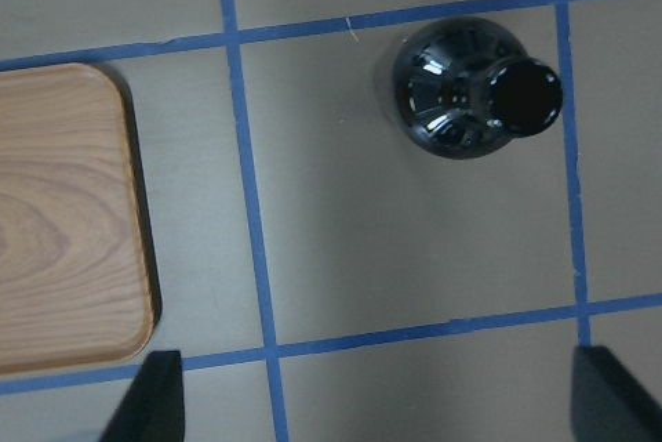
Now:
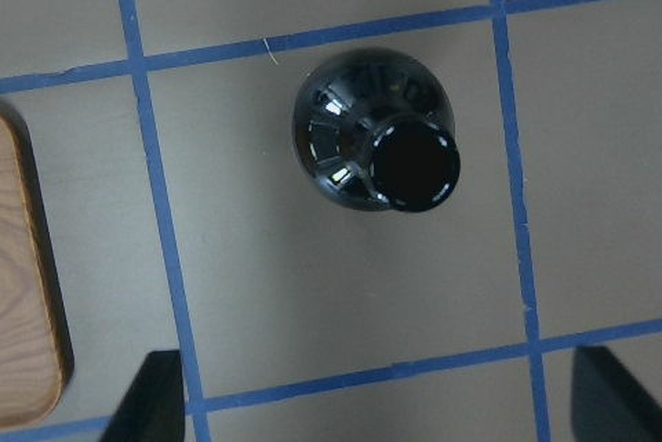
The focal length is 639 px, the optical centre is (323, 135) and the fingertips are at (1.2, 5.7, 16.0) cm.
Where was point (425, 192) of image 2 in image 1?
[537, 117]
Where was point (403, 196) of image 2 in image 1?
[518, 121]
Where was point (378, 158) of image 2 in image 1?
[496, 93]
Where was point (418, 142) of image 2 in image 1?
[529, 78]
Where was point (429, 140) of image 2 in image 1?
[539, 76]
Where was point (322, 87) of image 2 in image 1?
[419, 52]
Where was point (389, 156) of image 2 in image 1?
[508, 89]
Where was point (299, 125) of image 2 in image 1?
[399, 84]
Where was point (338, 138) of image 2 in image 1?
[440, 90]
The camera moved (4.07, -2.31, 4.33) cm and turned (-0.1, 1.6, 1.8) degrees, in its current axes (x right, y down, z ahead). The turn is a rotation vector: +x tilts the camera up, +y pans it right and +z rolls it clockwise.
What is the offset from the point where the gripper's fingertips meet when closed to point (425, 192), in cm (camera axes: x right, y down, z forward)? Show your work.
Same point in image 1: (537, 117)
Lens distortion: small
Corrected for the turn = (537, 117) rotated by (0.1, -1.6, -1.8) degrees = (517, 110)
Shift in x = 517 − 425 = 92 px
Pixels from centre = 517 − 323 = 194 px
Depth = (focal length × move right − pixels from centre × move ahead) ÷ shift = (639 × 4.07 − 194 × 4.33) ÷ 92 = (2600.73 − 840.02) ÷ 92 = 1760.71 ÷ 92 = 19.1 cm
Right of the camera = (x − centre x) × depth ÷ focal length = (425 − 323) × 19.1 ÷ 639 = 3.0 cm
Down from the camera = (y − centre y) × depth ÷ focal length = (192 − 135) × 19.1 ÷ 639 = 1.7 cm
Offset = (right, down, depth) − fingertips = (3.0, 1.7, 19.1) − (1.2, 5.7, 16.0) = (1.8, -4.0, 3.1) cm
Is that point where the fingertips would close? no
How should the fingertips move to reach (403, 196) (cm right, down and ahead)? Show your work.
Same point in image 1: (518, 121)
Lens distortion: small
Corrected for the turn = (518, 121) rotated by (0.1, -1.6, -1.8) degrees = (498, 114)
Shift in x = 498 − 403 = 95 px
Pixels from centre = 498 − 323 = 175 px
Depth = (focal length × move right − pixels from centre × move ahead) ÷ shift = (639 × 4.07 − 175 × 4.33) ÷ 95 = (2600.73 − 757.75) ÷ 95 = 1842.98 ÷ 95 = 19.4 cm
Right of the camera = (x − centre x) × depth ÷ focal length = (403 − 323) × 19.4 ÷ 639 = 2.4 cm
Down from the camera = (y − centre y) × depth ÷ focal length = (196 − 135) × 19.4 ÷ 639 = 1.9 cm
Offset = (right, down, depth) − fingertips = (2.4, 1.9, 19.4) − (1.2, 5.7, 16.0) = (1.2, -3.8, 3.4) cm
Is that point where the fingertips would close? no
